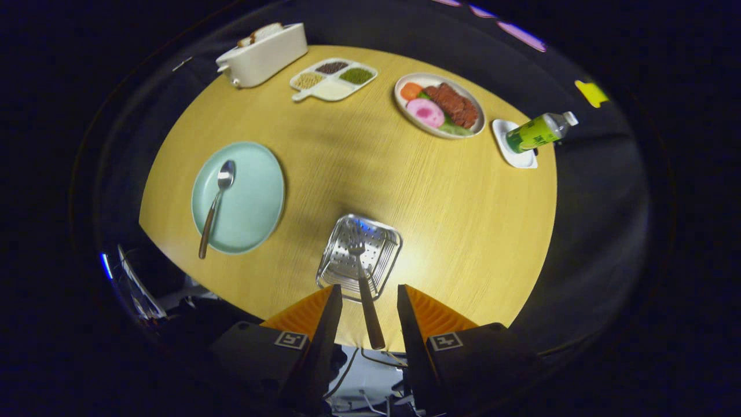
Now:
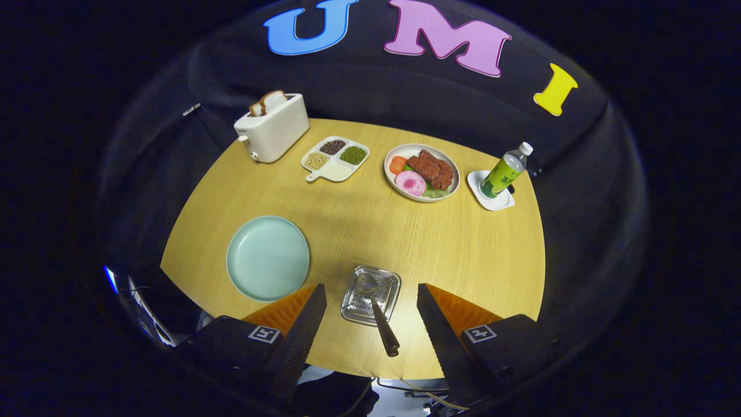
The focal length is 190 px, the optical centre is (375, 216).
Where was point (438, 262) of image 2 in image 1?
[446, 213]
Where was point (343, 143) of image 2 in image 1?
[345, 65]
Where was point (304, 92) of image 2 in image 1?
[306, 21]
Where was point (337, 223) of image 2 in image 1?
[325, 150]
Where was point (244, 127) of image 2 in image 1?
[226, 58]
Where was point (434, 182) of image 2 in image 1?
[455, 117]
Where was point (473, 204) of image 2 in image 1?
[494, 153]
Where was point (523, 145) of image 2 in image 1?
[568, 113]
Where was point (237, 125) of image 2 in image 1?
[220, 58]
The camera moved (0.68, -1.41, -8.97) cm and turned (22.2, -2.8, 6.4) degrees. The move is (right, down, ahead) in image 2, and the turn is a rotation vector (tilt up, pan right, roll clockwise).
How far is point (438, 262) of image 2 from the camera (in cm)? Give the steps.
Match in image 1: (446, 213)
Lens distortion: too large to triangulate
Depth ≈ 36.9 cm
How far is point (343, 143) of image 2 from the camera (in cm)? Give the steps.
Match in image 1: (345, 65)
Lens distortion: too large to triangulate
Depth ≈ 53.3 cm
